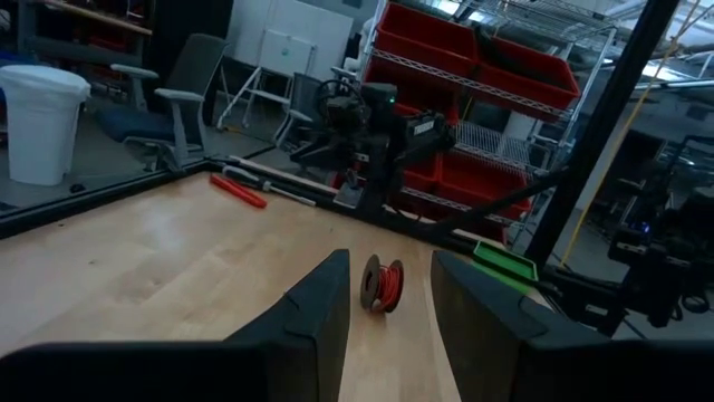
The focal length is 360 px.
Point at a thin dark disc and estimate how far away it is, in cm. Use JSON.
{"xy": [370, 275], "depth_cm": 46.1}
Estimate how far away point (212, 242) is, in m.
0.498
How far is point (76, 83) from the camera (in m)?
2.079
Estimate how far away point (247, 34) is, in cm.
497.1
